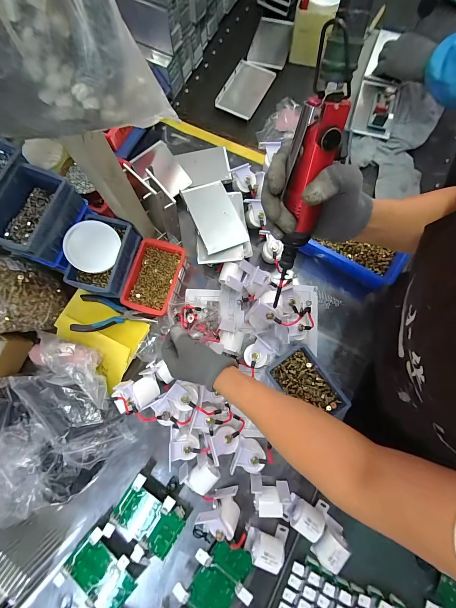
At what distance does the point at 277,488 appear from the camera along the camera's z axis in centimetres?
49.6

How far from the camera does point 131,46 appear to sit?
0.18 metres

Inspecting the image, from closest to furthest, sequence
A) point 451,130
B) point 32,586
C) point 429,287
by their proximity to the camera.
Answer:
1. point 429,287
2. point 32,586
3. point 451,130

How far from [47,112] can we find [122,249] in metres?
0.35

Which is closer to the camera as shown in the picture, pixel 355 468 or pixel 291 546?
pixel 355 468

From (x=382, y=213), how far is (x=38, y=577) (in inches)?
31.69

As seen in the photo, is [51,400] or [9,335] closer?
[51,400]

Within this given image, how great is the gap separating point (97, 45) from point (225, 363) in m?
0.36

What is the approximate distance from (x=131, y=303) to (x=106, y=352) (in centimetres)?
10.9

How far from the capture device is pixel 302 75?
2.362 ft

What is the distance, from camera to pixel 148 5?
1.837 feet

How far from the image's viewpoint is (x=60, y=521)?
1.893ft

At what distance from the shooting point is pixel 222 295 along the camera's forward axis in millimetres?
598

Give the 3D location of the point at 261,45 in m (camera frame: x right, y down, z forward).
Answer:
(0.091, -0.696, 0.738)

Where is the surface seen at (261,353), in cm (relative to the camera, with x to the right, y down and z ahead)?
(6.4, 9.4, 51.9)

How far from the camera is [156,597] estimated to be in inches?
19.47

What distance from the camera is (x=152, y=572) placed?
0.50 meters

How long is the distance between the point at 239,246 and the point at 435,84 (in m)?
0.51

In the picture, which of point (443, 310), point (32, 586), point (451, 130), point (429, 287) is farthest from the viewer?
point (451, 130)

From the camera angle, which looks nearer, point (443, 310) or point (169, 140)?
point (443, 310)

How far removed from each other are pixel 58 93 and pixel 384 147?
706 mm

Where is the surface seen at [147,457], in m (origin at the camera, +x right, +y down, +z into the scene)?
(-0.161, 0.305, 0.546)

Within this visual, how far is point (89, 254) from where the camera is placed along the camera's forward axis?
1.712 ft
